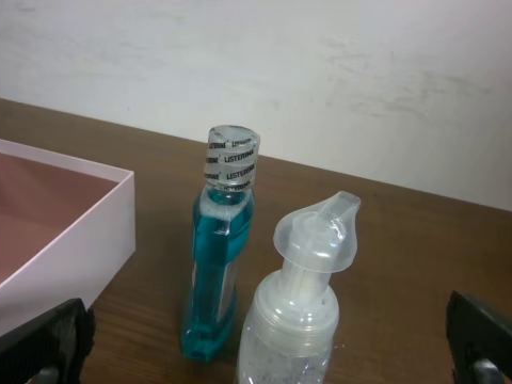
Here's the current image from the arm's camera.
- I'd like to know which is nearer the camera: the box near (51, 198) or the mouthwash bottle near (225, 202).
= mouthwash bottle
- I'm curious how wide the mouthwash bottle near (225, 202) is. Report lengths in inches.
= 1.2
